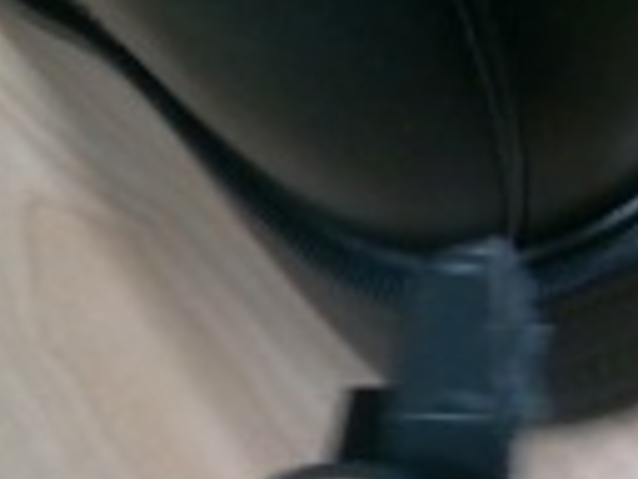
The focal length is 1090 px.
Checking: how far is pixel (x=191, y=182) from pixel (x=241, y=132) (cm)? Approximately 6.9 centimetres.
Checking: how far is pixel (x=610, y=416) from pixel (x=2, y=132) (cm)? Approximately 13.8 centimetres.
Checking: how far is pixel (x=401, y=152) from pixel (x=216, y=406) (cm)? Approximately 7.2 centimetres.
As seen in the photo, which lies farther from the camera: pixel (x=191, y=182) or pixel (x=241, y=132)? Pixel (x=191, y=182) sits farther back.
Are the camera and pixel (x=67, y=37) separated by more than 60 centimetres? Reply YES or NO. NO
